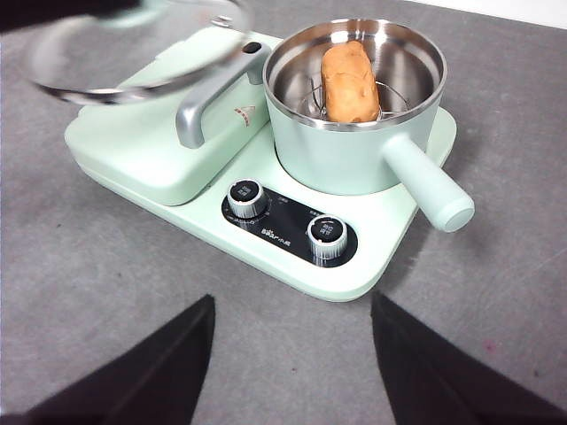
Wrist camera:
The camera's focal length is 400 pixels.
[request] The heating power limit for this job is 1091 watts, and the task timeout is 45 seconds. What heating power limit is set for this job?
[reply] The heating power limit is 1091 watts.
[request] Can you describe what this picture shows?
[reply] A mint-green kitchen appliance with two knobs sits on a grey surface, with an open pot holding an orange-brown item on its right side, a closed lid with a handle on its left, and a blurry clear lid held above.
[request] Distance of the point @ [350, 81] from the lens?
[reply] The camera is 13.7 inches from the point @ [350, 81].
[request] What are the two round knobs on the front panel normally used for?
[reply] Adjusting the appliance's settings
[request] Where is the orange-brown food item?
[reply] It is inside the pot with the mint-green outside.
